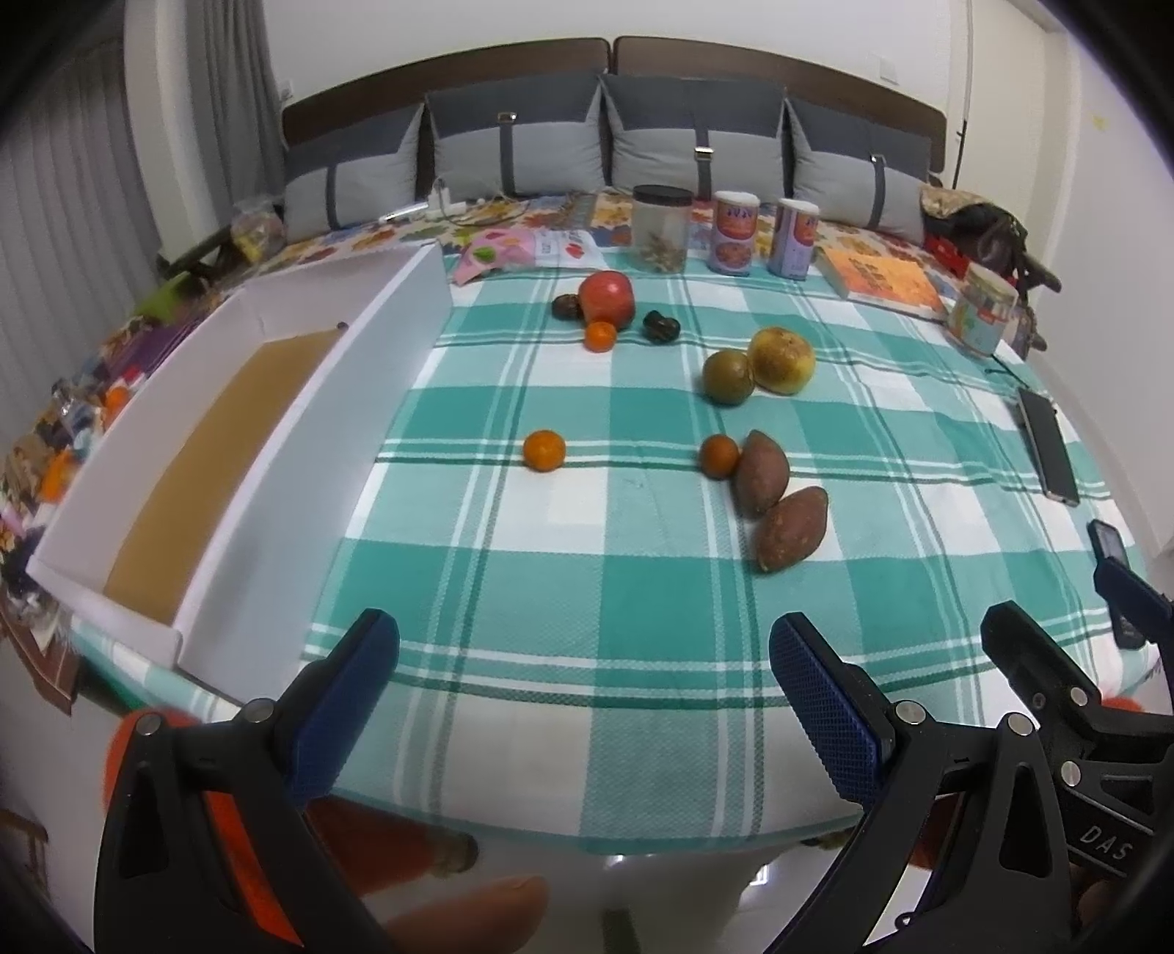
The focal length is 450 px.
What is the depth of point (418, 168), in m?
1.19
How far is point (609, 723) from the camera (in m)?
0.22
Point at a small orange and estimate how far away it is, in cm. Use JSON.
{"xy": [719, 452], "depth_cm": 31.3}
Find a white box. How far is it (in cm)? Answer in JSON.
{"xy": [238, 630], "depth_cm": 18.4}
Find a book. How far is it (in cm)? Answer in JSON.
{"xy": [866, 279], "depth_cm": 54.3}
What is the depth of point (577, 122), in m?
1.03
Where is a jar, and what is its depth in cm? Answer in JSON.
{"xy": [662, 210], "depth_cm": 51.0}
